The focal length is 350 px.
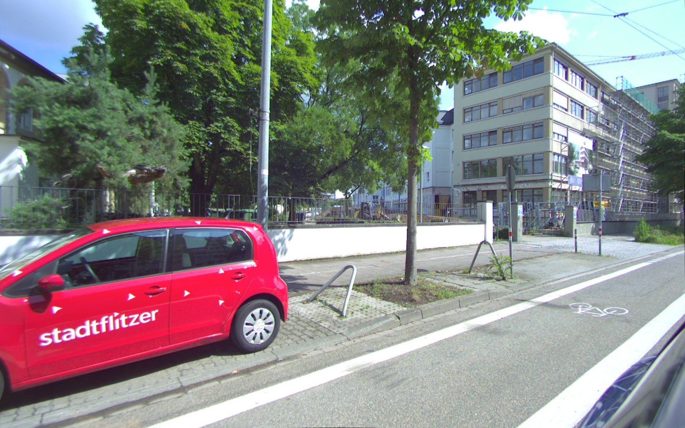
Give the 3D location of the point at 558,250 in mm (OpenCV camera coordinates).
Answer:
(8858, 1553, 14246)

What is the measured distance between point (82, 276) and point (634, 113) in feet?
259

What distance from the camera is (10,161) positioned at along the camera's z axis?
13020 millimetres

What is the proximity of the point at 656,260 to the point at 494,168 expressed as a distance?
1895 inches

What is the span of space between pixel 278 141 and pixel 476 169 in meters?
45.1

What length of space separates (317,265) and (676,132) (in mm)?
29655

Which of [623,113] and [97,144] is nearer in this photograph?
[97,144]

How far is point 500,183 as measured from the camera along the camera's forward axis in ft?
155

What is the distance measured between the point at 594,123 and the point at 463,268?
55073 mm

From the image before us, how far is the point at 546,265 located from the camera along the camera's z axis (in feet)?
34.1

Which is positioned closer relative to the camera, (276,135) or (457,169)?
(276,135)

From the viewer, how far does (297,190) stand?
18.4 metres

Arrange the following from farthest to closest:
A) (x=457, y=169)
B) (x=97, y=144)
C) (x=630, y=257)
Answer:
(x=457, y=169) > (x=630, y=257) > (x=97, y=144)

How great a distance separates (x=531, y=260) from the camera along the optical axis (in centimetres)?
1146

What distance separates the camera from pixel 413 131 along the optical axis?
6688 millimetres

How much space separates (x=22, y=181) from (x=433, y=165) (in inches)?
2314

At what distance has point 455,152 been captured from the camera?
52433mm

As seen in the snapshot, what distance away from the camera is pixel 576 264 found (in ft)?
34.8

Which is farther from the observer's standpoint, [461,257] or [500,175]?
[500,175]

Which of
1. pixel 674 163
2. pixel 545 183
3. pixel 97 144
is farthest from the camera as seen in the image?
pixel 545 183

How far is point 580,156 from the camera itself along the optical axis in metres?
24.7

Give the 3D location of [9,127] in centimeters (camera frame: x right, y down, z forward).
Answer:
(-1420, -341, 1529)

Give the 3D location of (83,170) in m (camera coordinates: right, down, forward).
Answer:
(-7.34, -1.09, 10.20)
